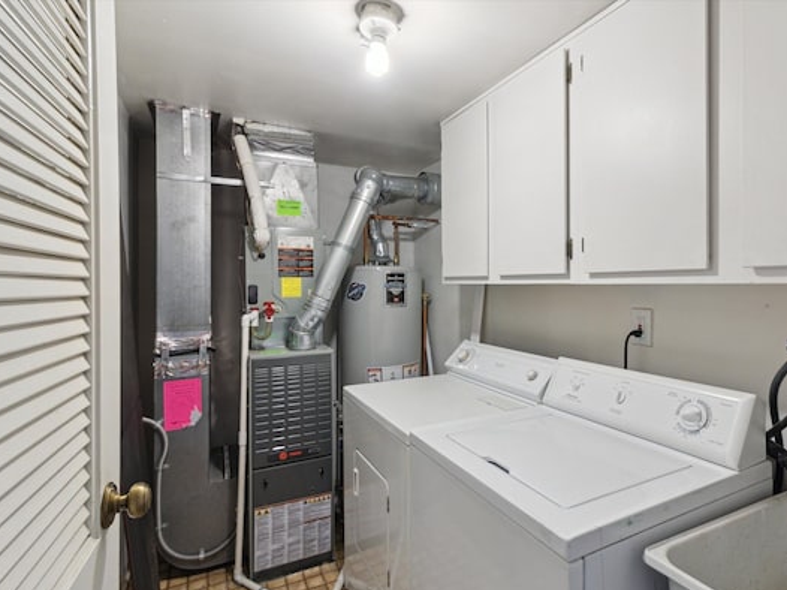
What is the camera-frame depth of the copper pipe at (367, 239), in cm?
285.2
